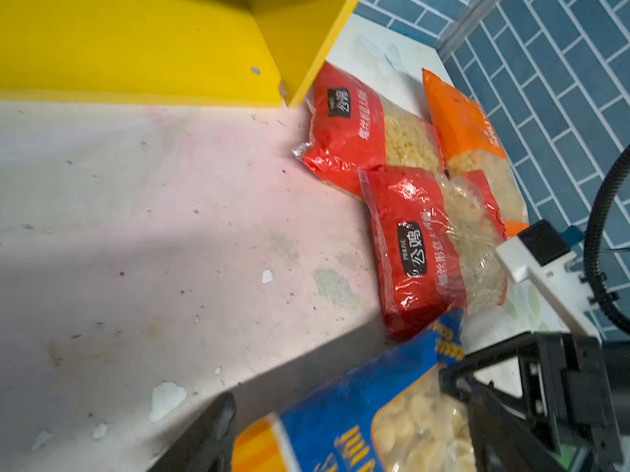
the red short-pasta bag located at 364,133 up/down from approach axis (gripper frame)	2.5 cm up
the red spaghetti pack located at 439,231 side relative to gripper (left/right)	right
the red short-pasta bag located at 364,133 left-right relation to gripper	right
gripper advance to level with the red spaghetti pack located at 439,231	22.0 cm
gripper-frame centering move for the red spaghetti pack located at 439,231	9.6 cm right; 5.9 cm down
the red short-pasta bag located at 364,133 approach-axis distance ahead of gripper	27.6 cm
